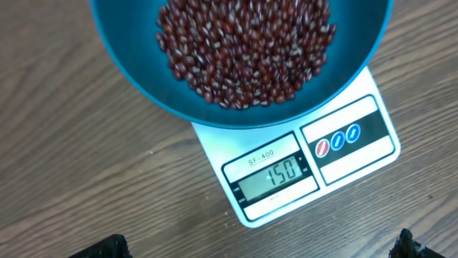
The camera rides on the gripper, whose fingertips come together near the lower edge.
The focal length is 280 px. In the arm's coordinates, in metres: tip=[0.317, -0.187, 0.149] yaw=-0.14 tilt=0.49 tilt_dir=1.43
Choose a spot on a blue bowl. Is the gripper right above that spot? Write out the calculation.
Blue bowl: pixel (128, 51)
Where the gripper would land: (263, 198)
Offset right in the image ≈ -0.083 m
Offset up in the image ≈ 0.097 m
Image right, in the arm's axes = (cos(yaw), sin(yaw)) = (cos(-0.14), sin(-0.14)) = (0.990, -0.140)
Image up, in the arm's axes = (-sin(yaw), cos(yaw)) = (0.140, 0.990)
Move = offset right · image right + offset up · image up = -0.083 · (0.990, -0.140) + 0.097 · (0.140, 0.990) = (-0.069, 0.108) m
Goal = tip + move = (0.317, -0.187) + (-0.069, 0.108) = (0.248, -0.079) m
Length of the move = √((-0.069)² + 0.108²) = 0.128 m
Lined up (within 0.02 m)? 0.128 ≥ 0.02, so no
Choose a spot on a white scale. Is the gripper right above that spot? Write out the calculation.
White scale: pixel (349, 148)
Where the gripper would land: (263, 198)
Offset right in the image ≈ 0.073 m
Offset up in the image ≈ 0.043 m
Image right, in the arm's axes = (cos(yaw), sin(yaw)) = (cos(-0.14), sin(-0.14)) = (0.990, -0.140)
Image up, in the arm's axes = (-sin(yaw), cos(yaw)) = (0.140, 0.990)
Move = offset right · image right + offset up · image up = 0.073 · (0.990, -0.140) + 0.043 · (0.140, 0.990) = (0.078, 0.032) m
Goal = tip + move = (0.317, -0.187) + (0.078, 0.032) = (0.395, -0.155) m
Length of the move = √(0.078² + 0.032²) = 0.084 m
Lined up (within 0.02 m)? 0.084 ≥ 0.02, so no
